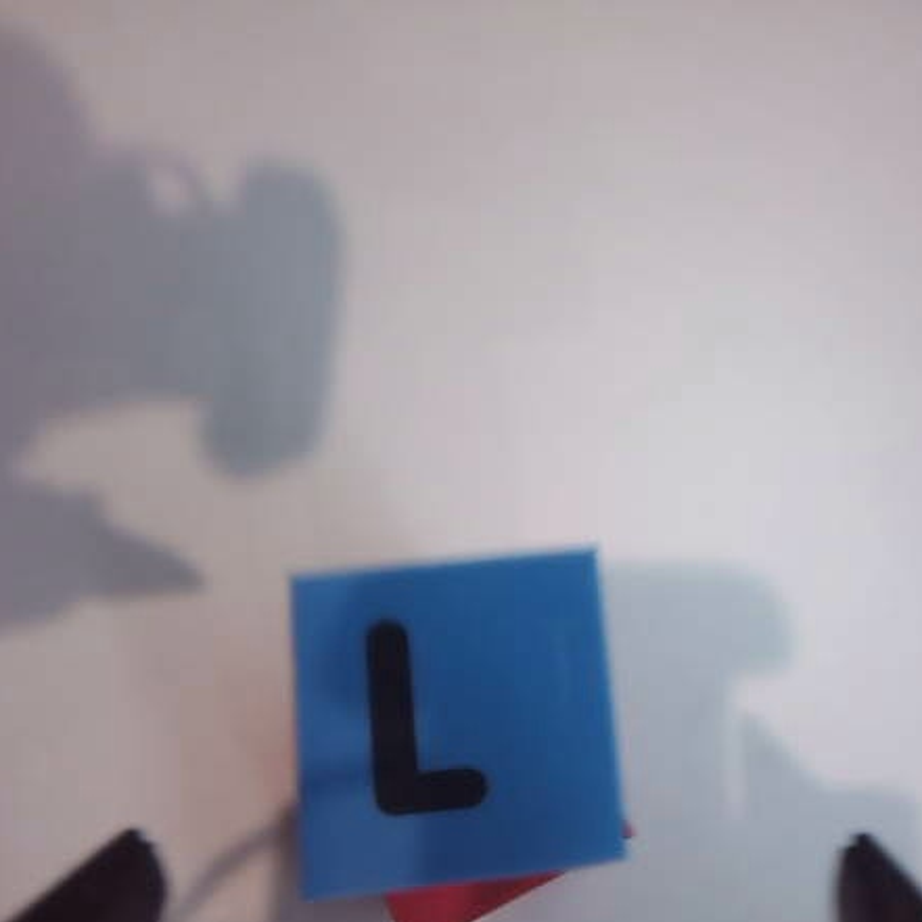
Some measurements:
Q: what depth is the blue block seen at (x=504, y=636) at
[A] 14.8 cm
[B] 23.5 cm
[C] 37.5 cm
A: A
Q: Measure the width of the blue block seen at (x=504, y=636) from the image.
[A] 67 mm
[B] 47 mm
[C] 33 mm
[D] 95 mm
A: B
